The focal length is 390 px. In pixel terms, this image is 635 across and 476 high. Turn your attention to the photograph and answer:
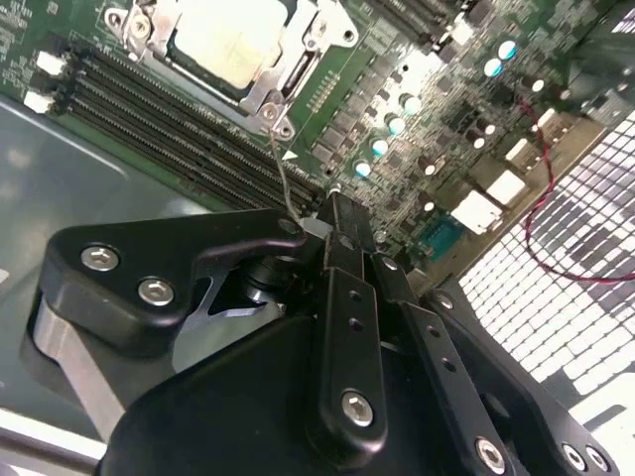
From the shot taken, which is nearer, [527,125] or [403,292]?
[403,292]

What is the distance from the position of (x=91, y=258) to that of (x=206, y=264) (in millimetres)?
24

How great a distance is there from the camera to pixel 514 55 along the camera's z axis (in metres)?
0.190

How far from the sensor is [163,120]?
205 millimetres

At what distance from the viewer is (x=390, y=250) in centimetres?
24.9

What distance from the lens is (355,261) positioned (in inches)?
4.57

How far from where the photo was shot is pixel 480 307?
191mm

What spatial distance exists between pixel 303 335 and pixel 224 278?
26mm

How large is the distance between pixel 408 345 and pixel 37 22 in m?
0.219

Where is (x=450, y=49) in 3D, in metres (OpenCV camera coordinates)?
(0.061, -0.084, 0.176)

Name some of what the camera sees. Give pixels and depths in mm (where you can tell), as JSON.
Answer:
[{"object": "cpu", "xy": [226, 38], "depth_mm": 181}, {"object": "spring wire lever", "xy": [280, 169]}]

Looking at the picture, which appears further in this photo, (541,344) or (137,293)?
(541,344)

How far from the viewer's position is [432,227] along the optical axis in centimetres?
23.9

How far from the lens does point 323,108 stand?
0.674 feet

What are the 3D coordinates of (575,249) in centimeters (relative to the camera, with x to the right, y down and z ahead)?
(10.8, 0.6, 16.1)

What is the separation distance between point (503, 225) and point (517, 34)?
9.4cm

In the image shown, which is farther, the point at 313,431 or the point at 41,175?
the point at 41,175

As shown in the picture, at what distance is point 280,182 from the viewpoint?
0.733 ft
